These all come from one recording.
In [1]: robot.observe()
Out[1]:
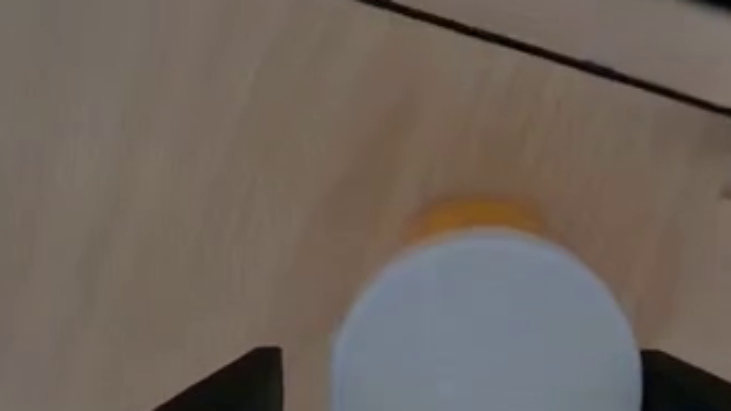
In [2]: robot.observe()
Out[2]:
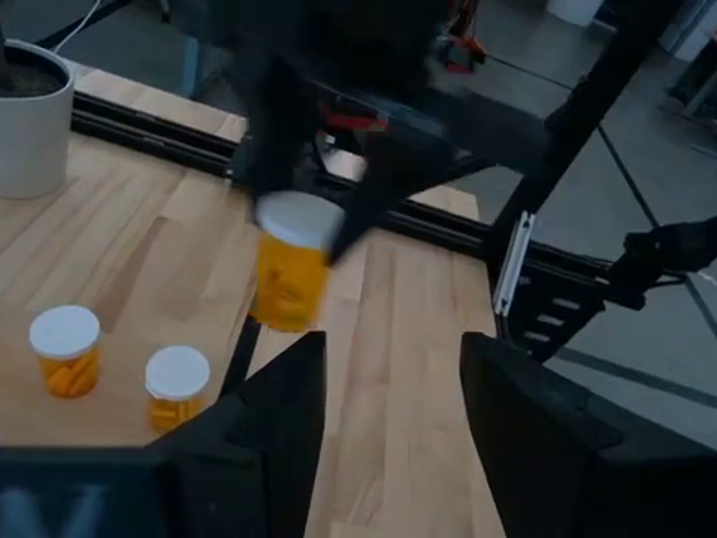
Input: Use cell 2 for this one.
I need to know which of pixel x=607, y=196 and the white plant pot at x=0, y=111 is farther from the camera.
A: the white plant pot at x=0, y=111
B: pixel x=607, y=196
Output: B
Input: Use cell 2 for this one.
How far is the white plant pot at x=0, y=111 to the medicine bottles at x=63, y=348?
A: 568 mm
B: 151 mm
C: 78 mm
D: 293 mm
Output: D
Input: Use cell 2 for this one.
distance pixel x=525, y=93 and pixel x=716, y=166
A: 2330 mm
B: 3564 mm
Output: A
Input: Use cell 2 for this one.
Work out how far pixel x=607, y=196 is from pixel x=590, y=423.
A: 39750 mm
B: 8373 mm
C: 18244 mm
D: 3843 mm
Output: D
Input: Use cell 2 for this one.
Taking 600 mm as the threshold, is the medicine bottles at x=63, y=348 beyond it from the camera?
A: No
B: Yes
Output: A
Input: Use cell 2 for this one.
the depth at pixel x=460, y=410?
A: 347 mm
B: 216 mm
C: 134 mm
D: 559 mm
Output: D
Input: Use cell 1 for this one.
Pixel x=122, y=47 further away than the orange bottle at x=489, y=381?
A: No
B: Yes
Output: B
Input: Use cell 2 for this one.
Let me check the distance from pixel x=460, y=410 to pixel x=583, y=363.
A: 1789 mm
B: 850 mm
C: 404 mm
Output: A
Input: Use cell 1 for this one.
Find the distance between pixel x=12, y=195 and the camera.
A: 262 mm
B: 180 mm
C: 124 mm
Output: B
